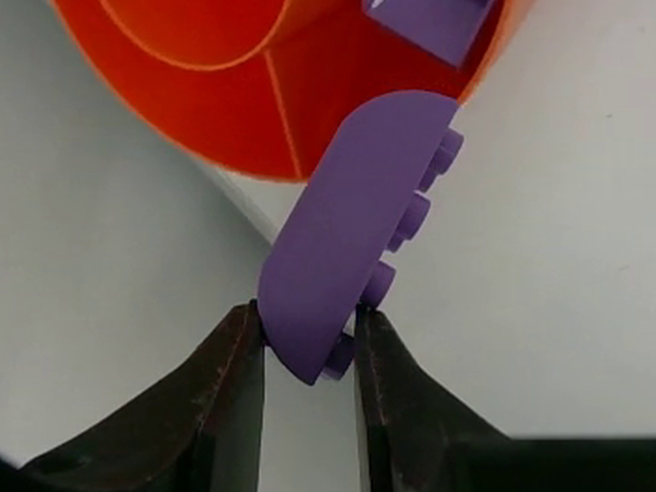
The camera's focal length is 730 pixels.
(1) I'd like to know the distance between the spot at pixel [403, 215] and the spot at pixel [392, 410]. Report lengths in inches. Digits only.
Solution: 2.1
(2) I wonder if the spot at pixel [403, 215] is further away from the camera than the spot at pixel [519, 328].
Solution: No.
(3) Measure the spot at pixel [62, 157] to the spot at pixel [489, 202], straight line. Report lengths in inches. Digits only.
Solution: 9.2
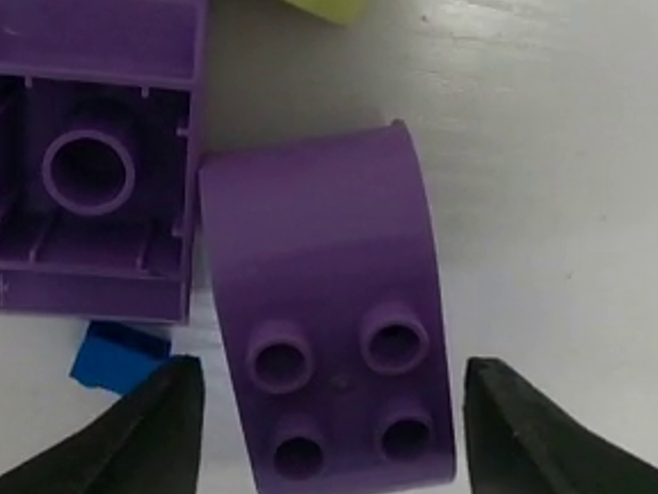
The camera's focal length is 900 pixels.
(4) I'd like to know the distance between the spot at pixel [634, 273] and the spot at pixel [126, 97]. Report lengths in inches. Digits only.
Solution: 3.9
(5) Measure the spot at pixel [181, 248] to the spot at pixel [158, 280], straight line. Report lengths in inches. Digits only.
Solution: 0.3
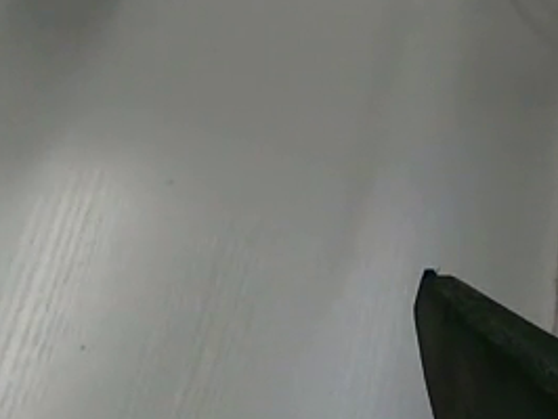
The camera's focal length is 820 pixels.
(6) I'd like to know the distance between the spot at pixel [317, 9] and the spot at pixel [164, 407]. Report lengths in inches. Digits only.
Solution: 10.3
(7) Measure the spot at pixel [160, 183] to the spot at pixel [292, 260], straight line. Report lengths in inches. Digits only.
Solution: 3.1
